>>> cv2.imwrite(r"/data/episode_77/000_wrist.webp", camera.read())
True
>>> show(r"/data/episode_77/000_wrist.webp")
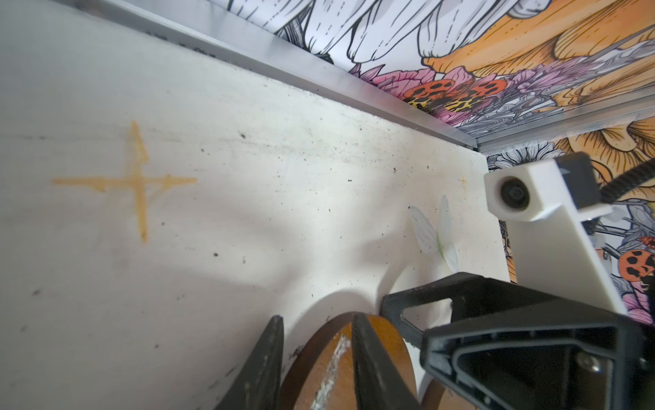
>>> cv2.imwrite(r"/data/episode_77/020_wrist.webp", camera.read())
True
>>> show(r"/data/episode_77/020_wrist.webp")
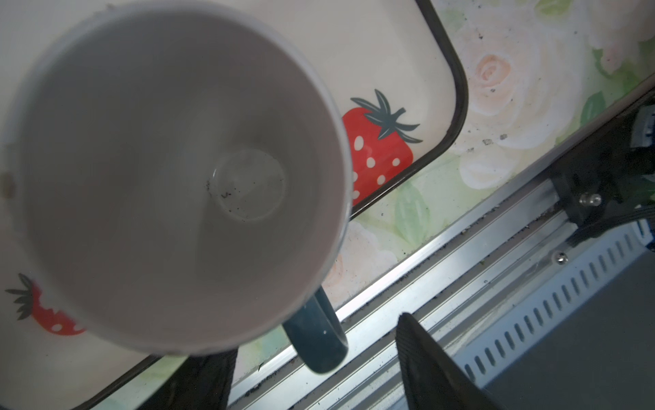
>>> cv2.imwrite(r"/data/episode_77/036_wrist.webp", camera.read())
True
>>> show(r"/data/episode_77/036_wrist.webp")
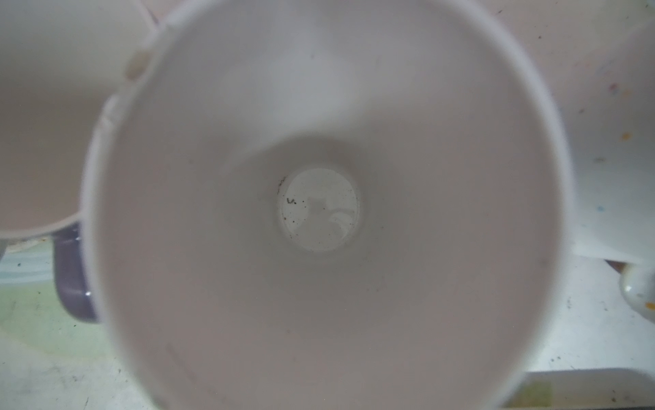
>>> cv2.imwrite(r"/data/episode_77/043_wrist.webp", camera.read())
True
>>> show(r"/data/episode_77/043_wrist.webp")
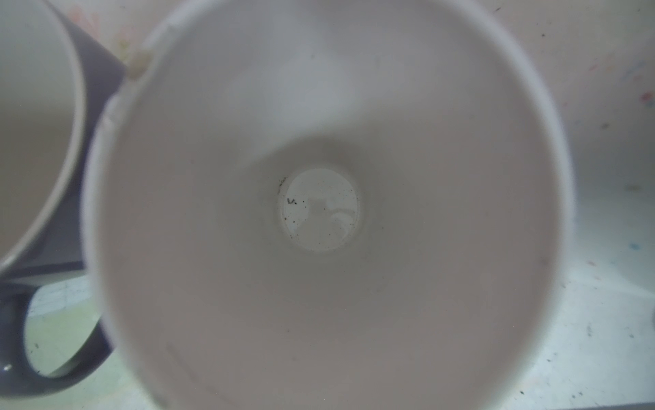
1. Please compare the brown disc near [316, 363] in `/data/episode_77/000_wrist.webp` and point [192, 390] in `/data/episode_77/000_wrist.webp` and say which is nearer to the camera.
point [192, 390] in `/data/episode_77/000_wrist.webp`
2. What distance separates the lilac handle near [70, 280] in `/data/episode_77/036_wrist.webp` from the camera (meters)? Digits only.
0.08
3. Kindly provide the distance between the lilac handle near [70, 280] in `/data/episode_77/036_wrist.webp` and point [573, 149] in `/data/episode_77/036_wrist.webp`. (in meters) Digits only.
0.30
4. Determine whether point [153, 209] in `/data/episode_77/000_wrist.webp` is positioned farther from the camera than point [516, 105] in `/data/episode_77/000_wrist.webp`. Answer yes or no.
no
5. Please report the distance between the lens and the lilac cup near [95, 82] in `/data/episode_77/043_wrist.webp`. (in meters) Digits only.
0.06
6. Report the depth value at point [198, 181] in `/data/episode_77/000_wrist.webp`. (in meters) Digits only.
0.09
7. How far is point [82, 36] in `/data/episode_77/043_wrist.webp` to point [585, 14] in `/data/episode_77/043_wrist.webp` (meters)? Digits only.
0.29
